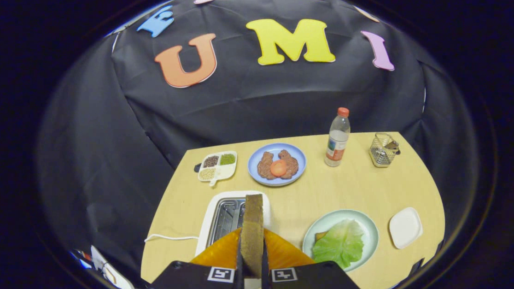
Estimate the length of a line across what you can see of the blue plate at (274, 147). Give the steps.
Actual size ≈ 21.0 cm
Opposite edges: (248, 164), (305, 164)
Apparent size = 305 - 248 = 57 px
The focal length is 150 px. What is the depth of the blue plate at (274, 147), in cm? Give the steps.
Depth = focal length × actual size / apparent size = 150 × 21.0 / 57 = 55.3 cm
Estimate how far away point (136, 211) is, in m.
0.628
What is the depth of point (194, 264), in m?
0.061
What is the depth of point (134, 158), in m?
0.621
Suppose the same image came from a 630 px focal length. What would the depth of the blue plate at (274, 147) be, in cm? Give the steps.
Depth = focal length × actual size / apparent size = 630 × 21.0 / 57 = 232.1 cm
